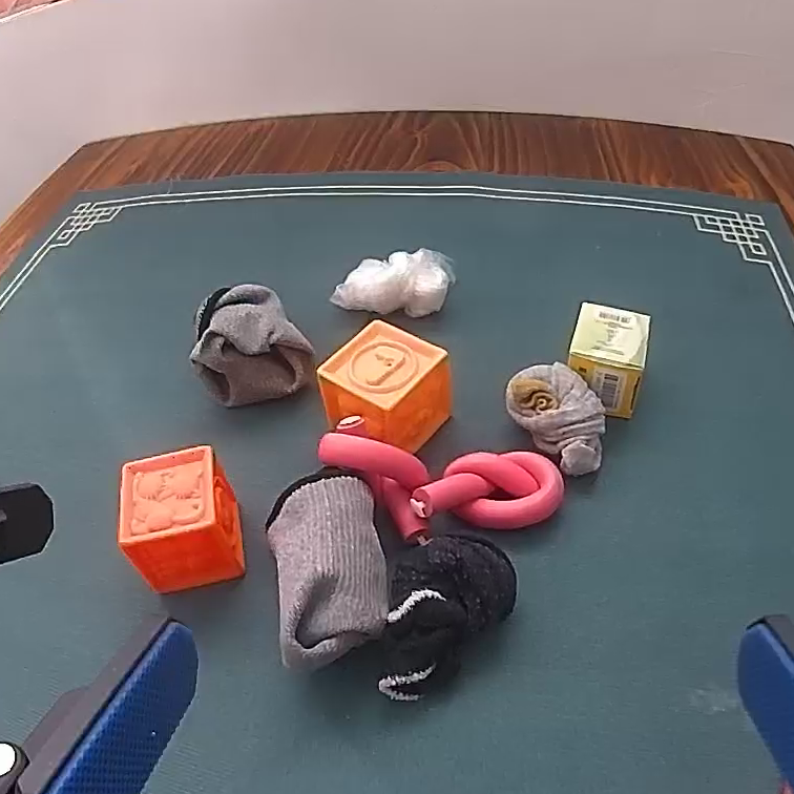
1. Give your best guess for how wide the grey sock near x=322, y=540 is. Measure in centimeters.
5.0 cm, roughly.
